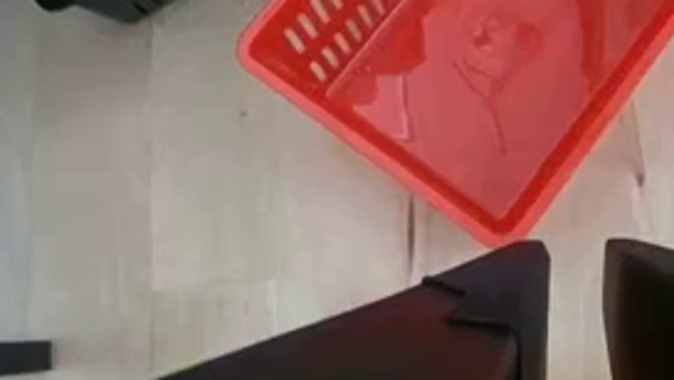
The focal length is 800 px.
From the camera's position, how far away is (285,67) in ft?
0.88

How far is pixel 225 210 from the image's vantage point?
298 mm

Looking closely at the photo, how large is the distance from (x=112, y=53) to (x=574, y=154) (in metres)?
0.19

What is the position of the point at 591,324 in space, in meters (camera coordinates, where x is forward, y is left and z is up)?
(0.260, -0.085, -0.046)

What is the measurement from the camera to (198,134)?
1.009 ft

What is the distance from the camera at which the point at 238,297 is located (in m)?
0.29

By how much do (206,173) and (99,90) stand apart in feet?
0.18

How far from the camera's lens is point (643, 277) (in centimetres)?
8.2

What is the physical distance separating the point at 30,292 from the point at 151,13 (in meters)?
0.11

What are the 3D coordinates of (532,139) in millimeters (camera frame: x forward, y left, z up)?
(280, -70, 18)

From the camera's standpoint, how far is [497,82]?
28.8 cm

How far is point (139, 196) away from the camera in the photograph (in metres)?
0.31

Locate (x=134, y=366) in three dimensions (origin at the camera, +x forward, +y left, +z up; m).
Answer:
(0.291, 0.066, -0.059)

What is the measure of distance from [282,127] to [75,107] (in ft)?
0.26

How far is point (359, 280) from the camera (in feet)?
0.92

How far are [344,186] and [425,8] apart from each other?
74mm

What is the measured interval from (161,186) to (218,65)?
1.95 inches

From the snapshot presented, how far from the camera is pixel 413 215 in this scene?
0.929ft
